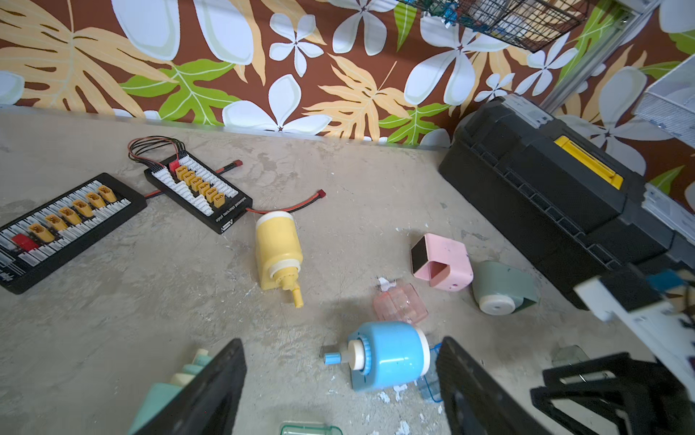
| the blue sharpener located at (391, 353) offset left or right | right by 4.6 centimetres |
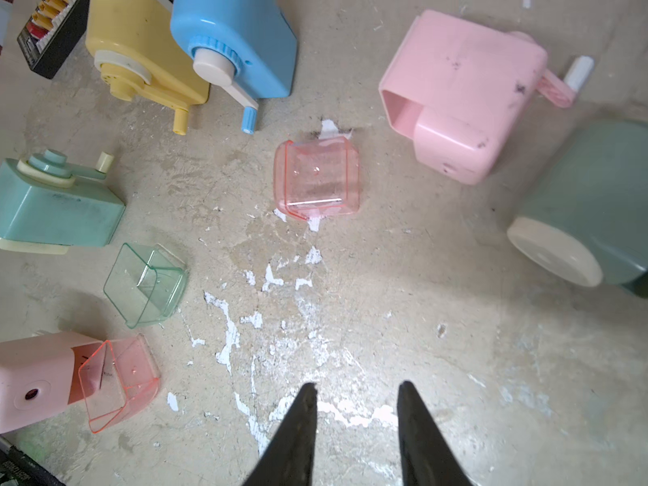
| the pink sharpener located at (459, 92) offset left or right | right by 5.6 centimetres |
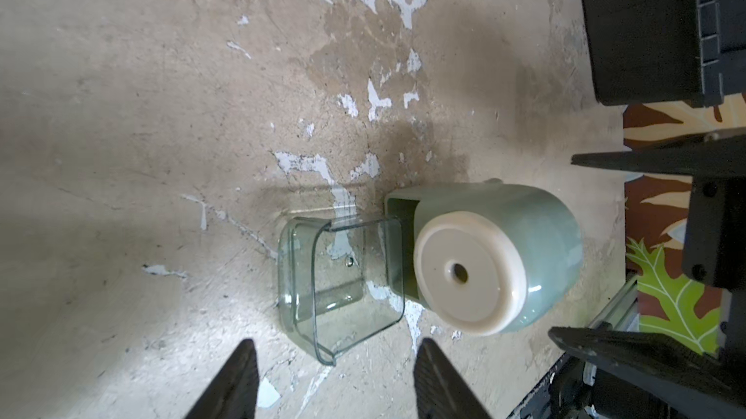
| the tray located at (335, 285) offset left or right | left by 0.3 centimetres |
